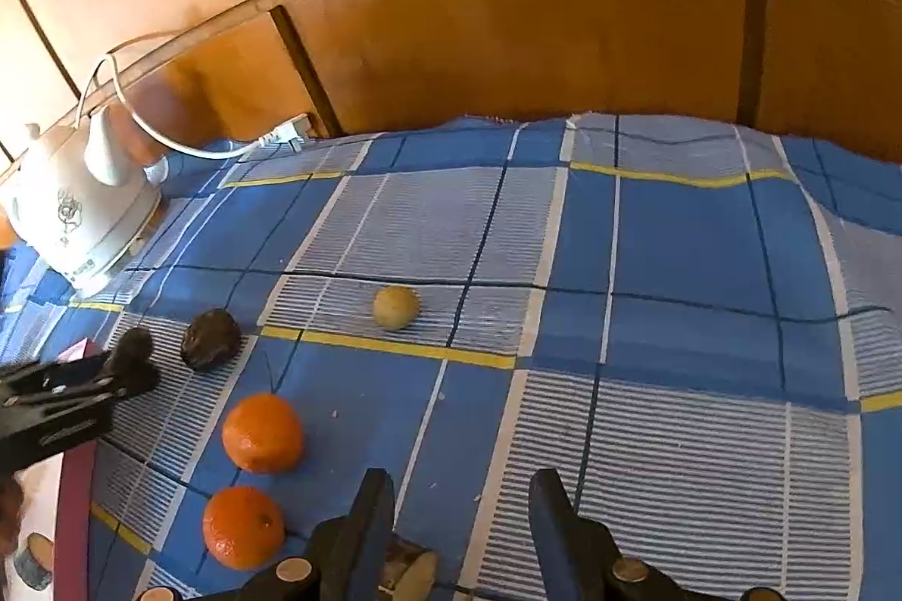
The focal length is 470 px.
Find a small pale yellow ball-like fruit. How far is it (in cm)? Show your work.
Position in the image: (396, 304)
Edge pixels: (372, 308), (420, 308)
Apparent size = 420 - 372 = 48 px
Actual size ≈ 2.6 cm
Depth = focal length · actual size / apparent size = 470 · 2.6 / 48 = 25.5 cm
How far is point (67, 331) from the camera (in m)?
0.35
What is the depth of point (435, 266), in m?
0.27
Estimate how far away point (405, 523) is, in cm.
19.2
